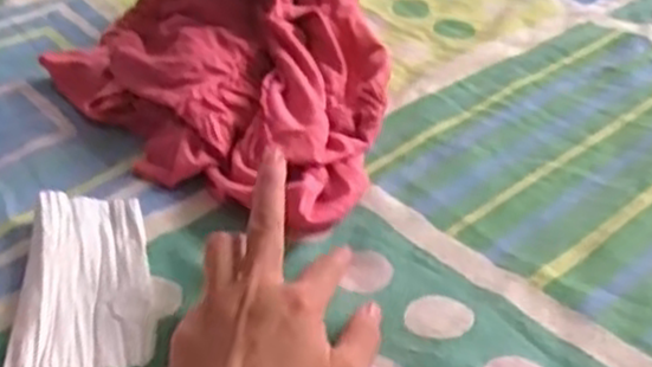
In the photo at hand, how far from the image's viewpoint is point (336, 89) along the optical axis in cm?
62.6

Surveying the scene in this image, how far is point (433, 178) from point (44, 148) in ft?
0.871

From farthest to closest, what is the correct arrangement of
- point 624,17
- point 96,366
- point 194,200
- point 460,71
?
point 624,17
point 460,71
point 194,200
point 96,366

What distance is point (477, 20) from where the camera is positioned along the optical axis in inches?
30.68

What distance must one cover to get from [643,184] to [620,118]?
0.266 feet

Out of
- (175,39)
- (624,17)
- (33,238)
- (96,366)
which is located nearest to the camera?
(96,366)

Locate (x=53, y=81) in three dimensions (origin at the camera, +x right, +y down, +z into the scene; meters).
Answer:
(-0.203, -0.077, 0.679)

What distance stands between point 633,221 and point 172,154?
0.280 m

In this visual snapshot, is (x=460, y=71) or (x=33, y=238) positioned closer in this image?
(x=33, y=238)

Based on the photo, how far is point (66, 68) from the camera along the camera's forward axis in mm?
667

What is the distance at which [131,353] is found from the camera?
46.2 centimetres

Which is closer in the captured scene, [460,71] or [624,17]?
[460,71]

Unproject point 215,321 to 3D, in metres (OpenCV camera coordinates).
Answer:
(-0.053, 0.067, 0.443)

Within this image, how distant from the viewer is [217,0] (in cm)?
66.1

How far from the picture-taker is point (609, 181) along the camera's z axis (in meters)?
0.581

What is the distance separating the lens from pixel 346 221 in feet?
1.805

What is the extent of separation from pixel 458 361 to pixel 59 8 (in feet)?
1.683

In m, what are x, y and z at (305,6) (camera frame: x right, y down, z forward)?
(-0.014, -0.125, 0.652)

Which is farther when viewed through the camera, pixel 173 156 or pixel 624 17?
pixel 624 17

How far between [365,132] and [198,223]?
0.426 ft

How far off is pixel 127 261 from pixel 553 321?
0.762ft

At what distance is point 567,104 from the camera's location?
26.07 inches

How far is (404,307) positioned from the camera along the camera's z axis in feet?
1.604
